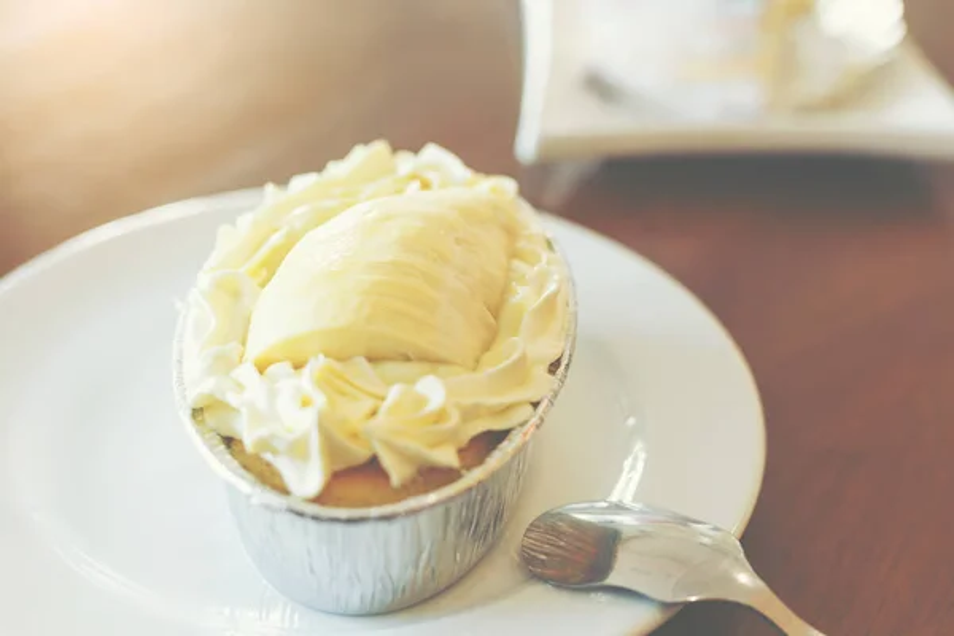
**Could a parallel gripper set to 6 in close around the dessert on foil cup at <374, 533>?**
Yes.

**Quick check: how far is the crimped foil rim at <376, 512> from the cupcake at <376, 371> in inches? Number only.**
1.3

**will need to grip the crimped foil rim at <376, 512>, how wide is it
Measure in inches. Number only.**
2.6

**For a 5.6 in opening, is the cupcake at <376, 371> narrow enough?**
Yes.

